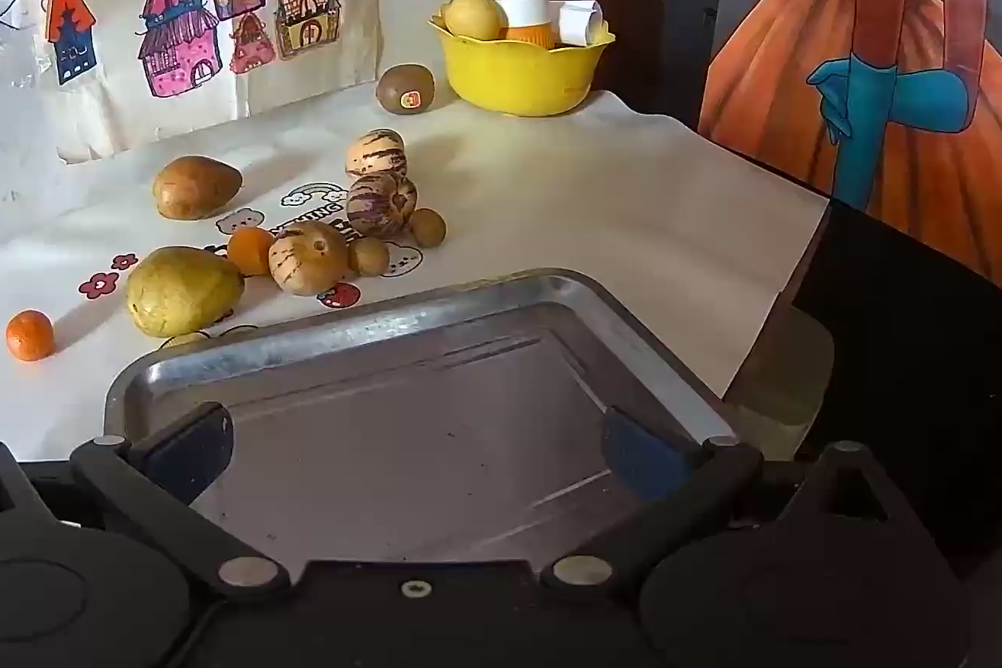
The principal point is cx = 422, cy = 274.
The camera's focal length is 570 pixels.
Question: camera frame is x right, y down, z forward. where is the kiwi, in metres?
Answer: -0.013, -0.198, 0.600

